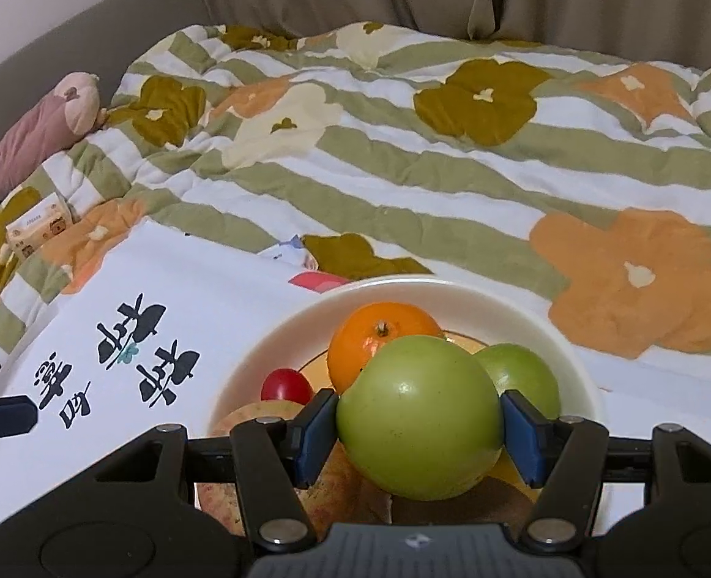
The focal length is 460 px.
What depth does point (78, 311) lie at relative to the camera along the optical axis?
37.4cm

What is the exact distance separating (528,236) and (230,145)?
65.1 centimetres

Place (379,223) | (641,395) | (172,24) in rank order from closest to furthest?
(641,395)
(379,223)
(172,24)

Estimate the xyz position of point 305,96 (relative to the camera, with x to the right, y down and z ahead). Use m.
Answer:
(-0.117, -0.415, 0.926)

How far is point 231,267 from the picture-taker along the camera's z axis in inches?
14.37

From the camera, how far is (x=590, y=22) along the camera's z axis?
87.4cm

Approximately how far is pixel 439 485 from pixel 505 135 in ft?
2.23

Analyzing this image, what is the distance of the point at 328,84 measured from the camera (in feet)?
3.08

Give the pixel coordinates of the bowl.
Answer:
[568, 355]

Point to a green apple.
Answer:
[420,419]

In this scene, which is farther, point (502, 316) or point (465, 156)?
point (465, 156)

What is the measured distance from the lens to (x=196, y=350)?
1.015 ft

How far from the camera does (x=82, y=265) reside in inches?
30.07

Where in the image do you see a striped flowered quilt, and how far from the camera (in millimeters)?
[470,190], 633 millimeters

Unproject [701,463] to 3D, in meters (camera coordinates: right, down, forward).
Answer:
(0.066, 0.035, 0.065)

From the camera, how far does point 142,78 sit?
1104 millimetres

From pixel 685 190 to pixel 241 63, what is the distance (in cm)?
114.6

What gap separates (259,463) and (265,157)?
0.82 metres

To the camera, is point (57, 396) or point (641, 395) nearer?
point (641, 395)

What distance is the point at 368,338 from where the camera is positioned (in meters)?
0.21

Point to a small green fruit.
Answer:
[522,370]
